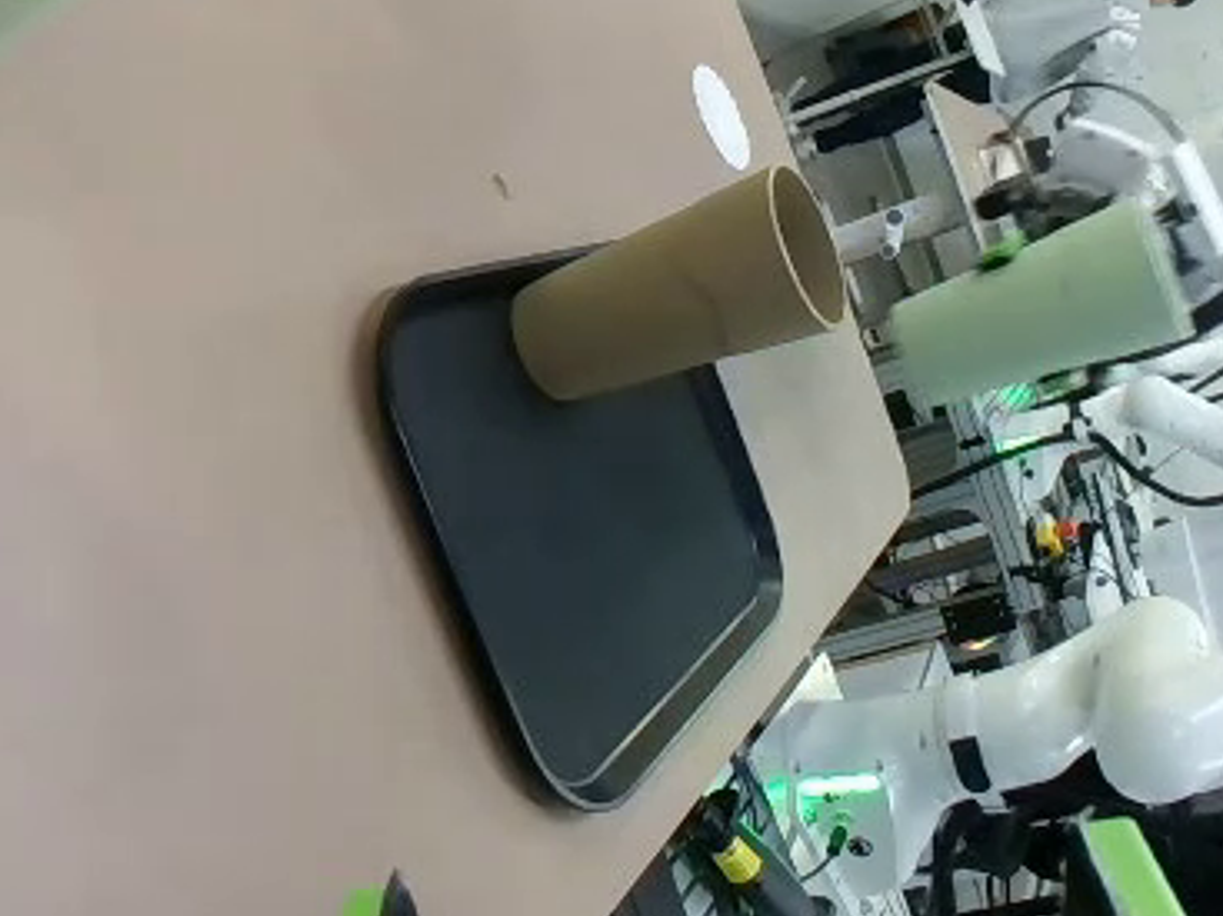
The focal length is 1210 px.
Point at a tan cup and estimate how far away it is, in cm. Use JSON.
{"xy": [738, 274], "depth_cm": 55.0}
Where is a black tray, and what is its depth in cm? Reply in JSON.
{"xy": [604, 534], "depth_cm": 64.3}
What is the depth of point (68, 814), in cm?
30.4
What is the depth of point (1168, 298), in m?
0.652
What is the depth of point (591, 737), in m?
0.573
